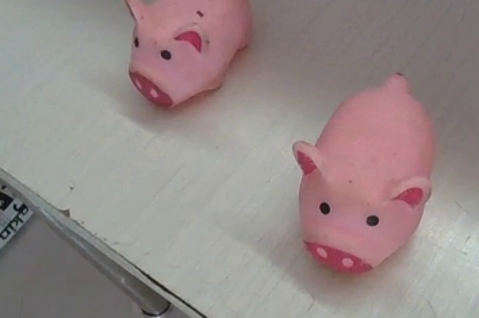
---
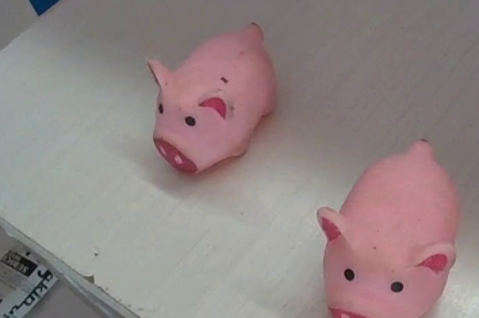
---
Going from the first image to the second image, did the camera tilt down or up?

up

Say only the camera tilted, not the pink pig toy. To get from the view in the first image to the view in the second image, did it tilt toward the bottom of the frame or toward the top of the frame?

toward the top of the frame

